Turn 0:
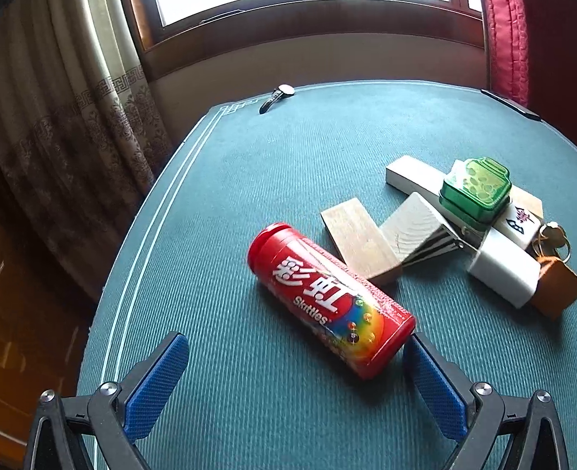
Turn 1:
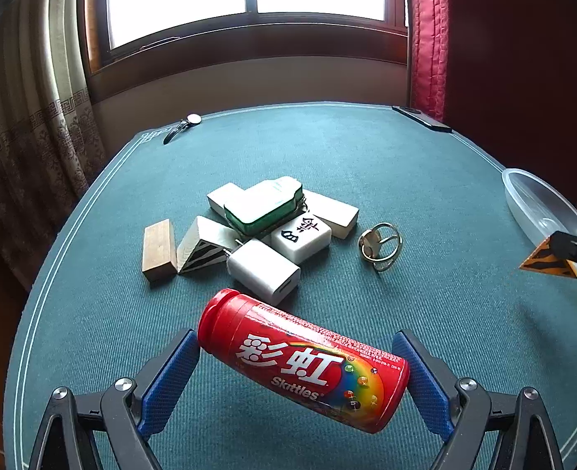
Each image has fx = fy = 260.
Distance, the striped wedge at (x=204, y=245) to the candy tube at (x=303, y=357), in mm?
Around 124 millimeters.
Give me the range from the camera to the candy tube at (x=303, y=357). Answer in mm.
About 89 millimeters from the camera.
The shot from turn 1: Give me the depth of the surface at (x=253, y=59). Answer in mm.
That's 618 millimeters.
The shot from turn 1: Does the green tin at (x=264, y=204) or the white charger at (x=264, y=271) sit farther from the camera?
The green tin is further.
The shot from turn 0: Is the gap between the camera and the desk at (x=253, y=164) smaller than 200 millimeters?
No.
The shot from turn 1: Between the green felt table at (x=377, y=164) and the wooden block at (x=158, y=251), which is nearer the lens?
The wooden block sits closer.
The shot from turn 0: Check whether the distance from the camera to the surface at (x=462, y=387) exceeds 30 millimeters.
Yes.
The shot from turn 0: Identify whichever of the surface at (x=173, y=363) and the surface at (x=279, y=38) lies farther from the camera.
The surface at (x=279, y=38) is the more distant one.
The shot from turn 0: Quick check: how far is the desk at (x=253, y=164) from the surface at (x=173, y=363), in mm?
roughly 213 millimeters
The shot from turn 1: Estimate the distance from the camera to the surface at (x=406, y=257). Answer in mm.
It's 196 millimeters away.
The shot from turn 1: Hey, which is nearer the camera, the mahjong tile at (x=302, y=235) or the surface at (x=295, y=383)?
The surface at (x=295, y=383) is nearer the lens.
